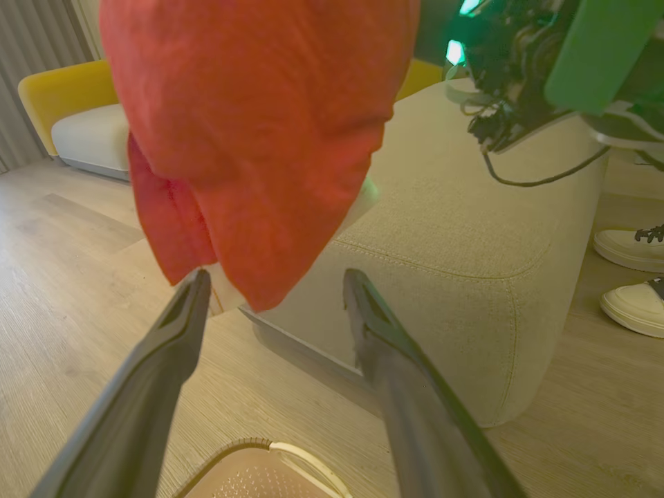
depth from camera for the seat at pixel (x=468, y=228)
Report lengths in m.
0.425 metres
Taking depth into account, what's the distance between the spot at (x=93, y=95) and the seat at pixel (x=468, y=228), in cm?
291.6 centimetres
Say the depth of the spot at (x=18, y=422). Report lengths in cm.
62.5 centimetres
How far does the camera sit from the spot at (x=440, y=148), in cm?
59.9 centimetres
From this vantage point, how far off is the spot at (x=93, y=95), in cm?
228.3 centimetres
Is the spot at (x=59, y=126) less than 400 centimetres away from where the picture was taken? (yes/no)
Yes
